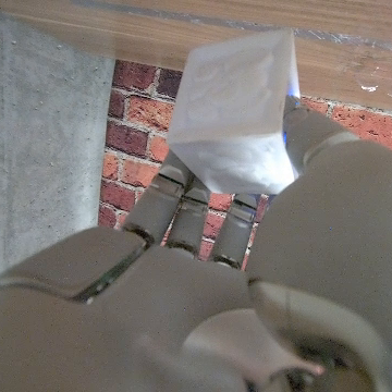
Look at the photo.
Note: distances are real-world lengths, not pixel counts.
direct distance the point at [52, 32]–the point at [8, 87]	127 mm
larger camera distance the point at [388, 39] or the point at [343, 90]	the point at [343, 90]
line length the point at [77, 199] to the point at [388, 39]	739 mm
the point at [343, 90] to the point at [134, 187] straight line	522 mm
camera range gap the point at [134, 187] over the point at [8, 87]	138 mm
